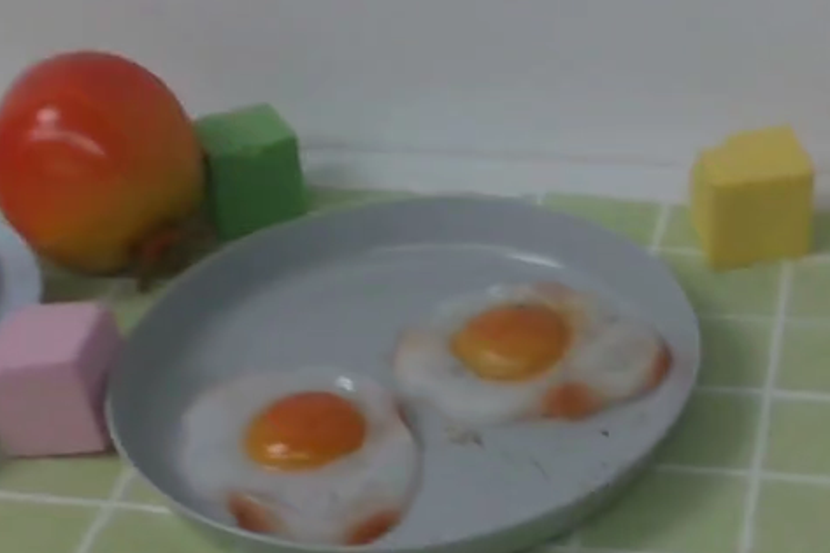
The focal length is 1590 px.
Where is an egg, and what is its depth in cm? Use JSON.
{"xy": [299, 448], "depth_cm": 48.5}
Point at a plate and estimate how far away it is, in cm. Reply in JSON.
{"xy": [306, 295], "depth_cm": 56.0}
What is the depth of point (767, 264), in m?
0.558
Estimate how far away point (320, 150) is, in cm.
65.3
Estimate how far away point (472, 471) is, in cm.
47.9
